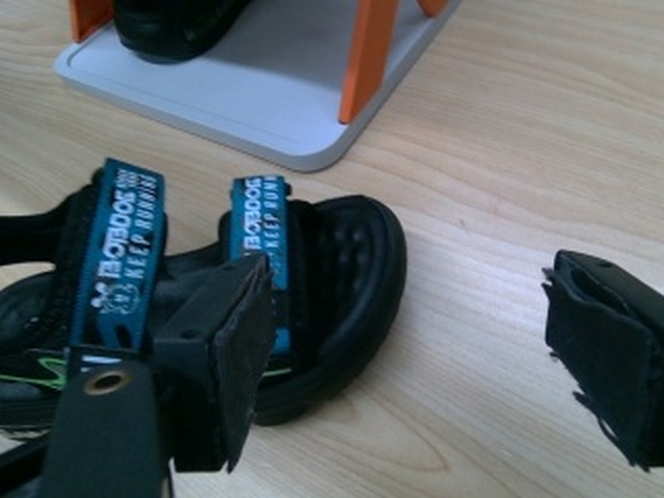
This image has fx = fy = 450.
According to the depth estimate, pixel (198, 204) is 25.6 centimetres from the camera.
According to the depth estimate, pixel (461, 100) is 25.8 centimetres from the camera.
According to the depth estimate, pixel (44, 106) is 33.4 centimetres from the camera.
